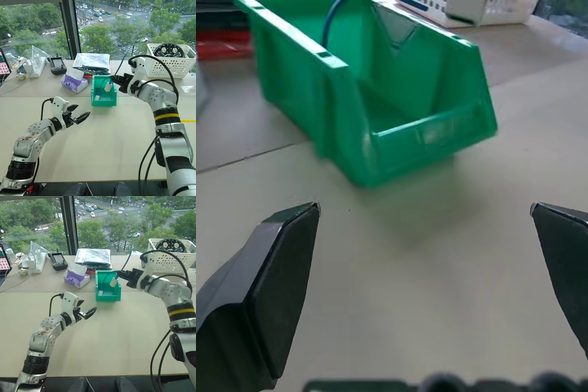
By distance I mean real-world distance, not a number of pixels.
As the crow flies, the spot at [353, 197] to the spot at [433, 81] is 11.2cm.
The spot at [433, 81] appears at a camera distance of 24.6cm.
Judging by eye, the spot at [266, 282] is 6.6cm from the camera.
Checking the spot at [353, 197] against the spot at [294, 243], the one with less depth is the spot at [294, 243].
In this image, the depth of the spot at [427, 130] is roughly 19.9cm.
